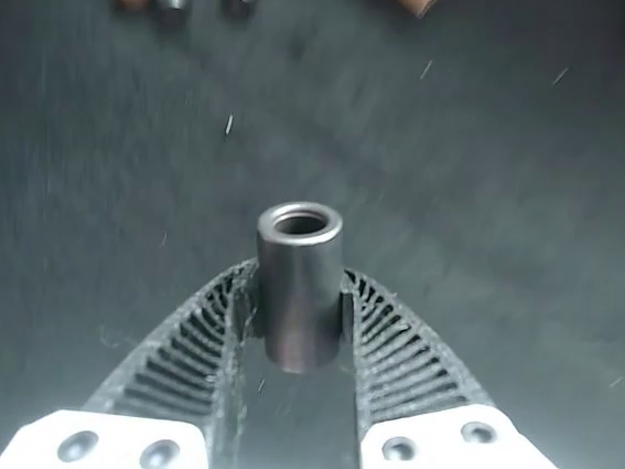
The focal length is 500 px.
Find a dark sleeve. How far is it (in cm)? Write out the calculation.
Pixel: (298, 316)
Endpoints: (295, 202), (295, 373)
Size in pixels = 373 - 202 = 171 px
True size ≈ 4.3 cm
Distance = focal length * true size / size in pixels = 500 * 4.3 / 171 = 12.6 cm
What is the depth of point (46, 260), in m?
0.246
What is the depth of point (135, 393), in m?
0.088
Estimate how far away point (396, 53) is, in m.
0.321
